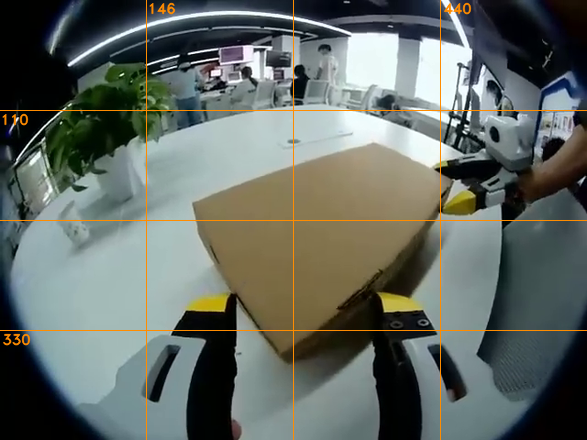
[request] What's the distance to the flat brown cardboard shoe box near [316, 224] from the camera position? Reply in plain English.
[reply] Maybe 14.0cm.
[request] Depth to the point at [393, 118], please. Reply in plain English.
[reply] Depth: 377.5cm.
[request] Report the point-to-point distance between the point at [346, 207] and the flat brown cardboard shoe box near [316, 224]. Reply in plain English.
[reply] About 3.3cm.
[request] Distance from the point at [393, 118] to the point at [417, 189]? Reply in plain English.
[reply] I get 461.8cm.
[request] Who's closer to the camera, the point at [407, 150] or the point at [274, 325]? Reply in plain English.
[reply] It's the point at [274, 325].
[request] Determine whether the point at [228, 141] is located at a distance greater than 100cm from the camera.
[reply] No
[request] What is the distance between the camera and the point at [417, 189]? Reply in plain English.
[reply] Somewhere near 19.2cm.
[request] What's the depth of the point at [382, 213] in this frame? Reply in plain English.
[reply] 15.5cm.
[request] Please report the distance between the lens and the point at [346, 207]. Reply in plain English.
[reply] Its depth is about 15.6cm.
